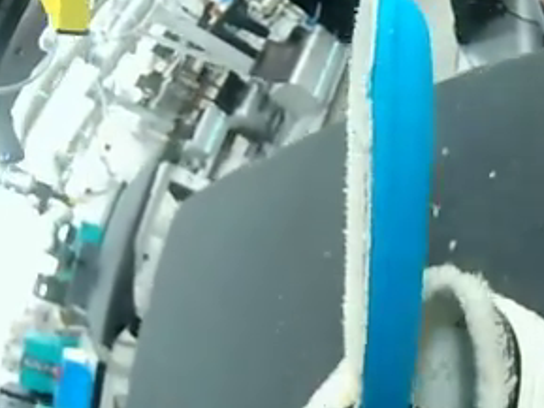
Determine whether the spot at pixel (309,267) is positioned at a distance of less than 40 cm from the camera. yes
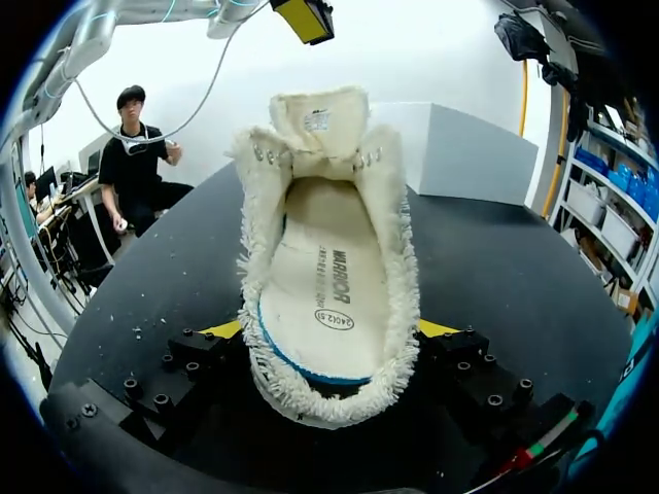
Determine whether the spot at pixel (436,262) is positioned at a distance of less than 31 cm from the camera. yes
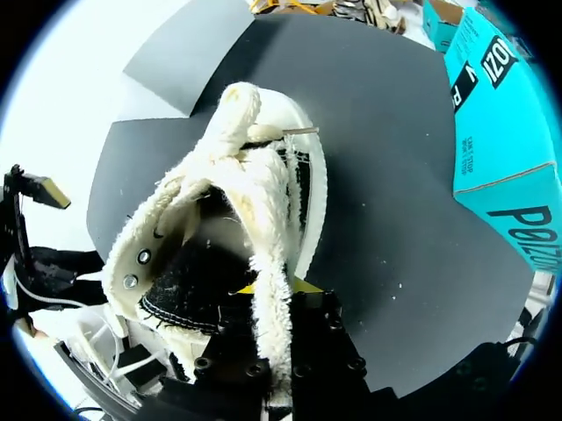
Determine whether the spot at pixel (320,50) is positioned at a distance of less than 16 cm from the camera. no
